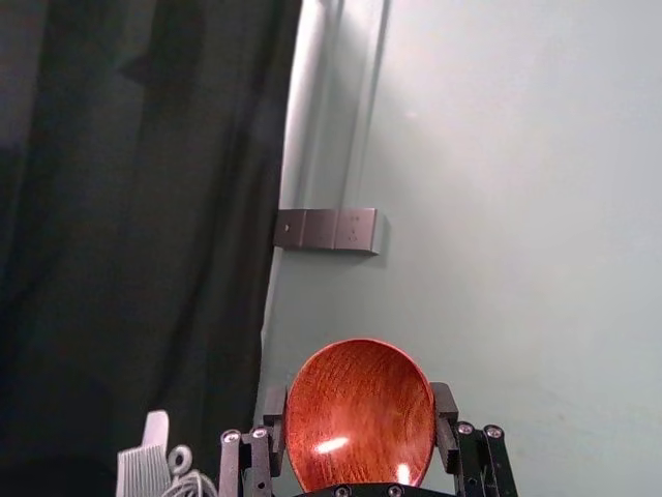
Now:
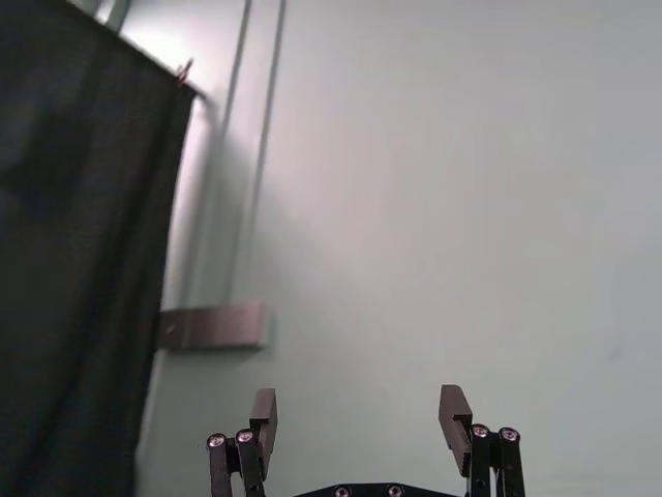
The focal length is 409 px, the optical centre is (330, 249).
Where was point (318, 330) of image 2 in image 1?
[433, 242]
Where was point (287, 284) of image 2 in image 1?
[403, 191]
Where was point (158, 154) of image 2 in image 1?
[272, 45]
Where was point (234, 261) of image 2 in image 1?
[348, 163]
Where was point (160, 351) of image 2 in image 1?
[278, 247]
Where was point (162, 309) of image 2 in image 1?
[280, 207]
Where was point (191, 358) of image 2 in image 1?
[306, 256]
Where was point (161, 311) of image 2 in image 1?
[279, 209]
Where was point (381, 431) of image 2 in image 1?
[492, 348]
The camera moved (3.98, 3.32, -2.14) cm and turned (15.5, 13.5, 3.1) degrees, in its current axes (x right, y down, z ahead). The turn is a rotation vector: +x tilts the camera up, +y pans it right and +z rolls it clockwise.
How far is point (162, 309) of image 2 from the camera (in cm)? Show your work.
Same point in image 1: (280, 207)
Lens distortion: small
With the camera's turn undone = (280, 207) rotated by (-15.5, -13.5, -3.1) degrees = (176, 326)
Shift in y = 326 - 309 = 17 px
Pixels from centre = 326 - 249 = 77 px
Depth = (focal length * move down - pixels from centre * move ahead) / shift = (409 * 3.32 - 77 * (-2.14)) / 17 = (1357.88 - (-164.78)) / 17 = 1522.66 / 17 = 89.6 cm
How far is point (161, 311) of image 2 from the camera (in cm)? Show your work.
Same point in image 1: (279, 209)
Lens distortion: small
With the camera's turn undone = (279, 209) rotated by (-15.5, -13.5, -3.1) degrees = (175, 328)
Shift in y = 328 - 311 = 17 px
Pixels from centre = 328 - 249 = 79 px
Depth = (focal length * move down - pixels from centre * move ahead) / shift = (409 * 3.32 - 79 * (-2.14)) / 17 = (1357.88 - (-169.06)) / 17 = 1526.94 / 17 = 89.8 cm
